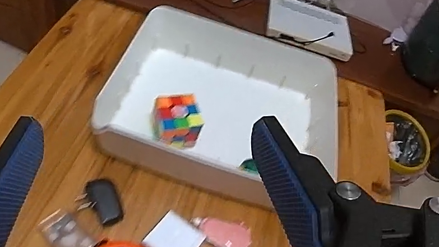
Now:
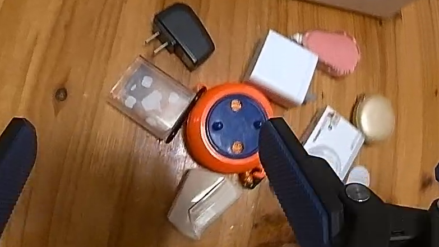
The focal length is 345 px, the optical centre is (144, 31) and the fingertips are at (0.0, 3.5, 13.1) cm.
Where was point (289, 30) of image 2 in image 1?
[192, 214]
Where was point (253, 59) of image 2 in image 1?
[153, 230]
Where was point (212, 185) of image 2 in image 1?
out of view
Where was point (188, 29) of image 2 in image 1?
[107, 198]
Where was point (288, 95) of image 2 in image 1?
out of view
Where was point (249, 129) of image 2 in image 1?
out of view
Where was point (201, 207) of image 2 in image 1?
out of view
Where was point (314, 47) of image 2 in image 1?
[209, 230]
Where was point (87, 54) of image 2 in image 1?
[33, 195]
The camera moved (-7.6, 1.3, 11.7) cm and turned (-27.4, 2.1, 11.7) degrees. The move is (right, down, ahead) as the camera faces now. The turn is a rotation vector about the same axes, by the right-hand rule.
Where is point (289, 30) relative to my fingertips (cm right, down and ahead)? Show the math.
In image 1: (192, 214)
Lens distortion: large, but it mostly cancels out here
Without the rotation = (192, 214) rotated by (27.4, -2.1, -11.7) degrees = (191, 25)
Disparity in x = 191 − 289 = -98 px
Pixels from centre = 191 − 144 = 47 px
Depth = (focal length × move right − pixels from centre × move ahead) ÷ disparity = (345 × (-7.6) − 47 × 11.7) ÷ (-98) = (-2622 − 549.9) ÷ (-98) = -3171.9 ÷ (-98) = 32.4 cm
Right of the camera ≈ 14.4 cm
Down from the camera ≈ -0.1 cm
From the fingertips = (right, down, depth) − fingertips = (14.4, -0.1, 32.4) − (0.0, 3.5, 13.1) = (14.4, -3.6, 19.3) cm
Would closing now pinch that exact spot? no
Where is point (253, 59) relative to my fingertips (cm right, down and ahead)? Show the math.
In image 1: (153, 230)
Lens distortion: large, but it mostly cancels out here
Without the rotation = (153, 230) rotated by (27.4, -2.1, -11.7) degrees = (159, 44)
Disparity in x = 159 − 253 = -94 px
Pixels from centre = 159 − 144 = 15 px
Depth = (focal length × move right − pixels from centre × move ahead) ÷ disparity = (345 × (-7.6) − 15 × 11.7) ÷ (-94) = (-2622 − 175.5) ÷ (-94) = -2797.5 ÷ (-94) = 29.8 cm
Right of the camera ≈ 9.7 cm
Down from the camera ≈ 2.5 cm
From the fingertips = (right, down, depth) − fingertips = (9.7, 2.5, 29.8) − (0.0, 3.5, 13.1) = (9.7, -1.0, 16.7) cm
Would closing now pinch that exact spot? no
